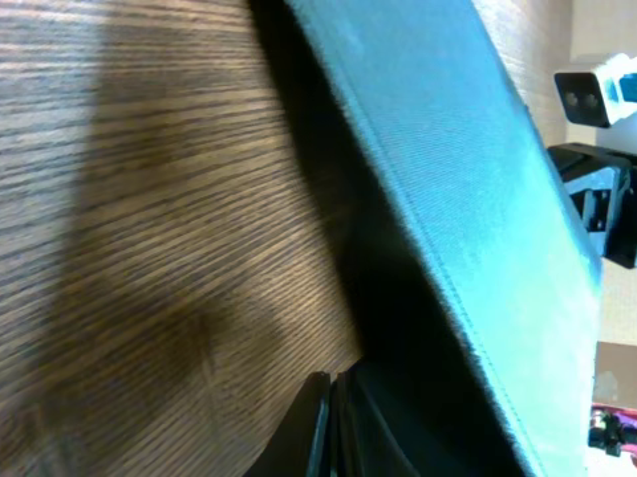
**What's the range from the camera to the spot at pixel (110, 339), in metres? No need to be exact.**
~0.09 metres

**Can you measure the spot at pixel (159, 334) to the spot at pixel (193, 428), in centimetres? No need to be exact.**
~3 centimetres

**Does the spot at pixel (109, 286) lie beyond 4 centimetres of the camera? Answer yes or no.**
Yes

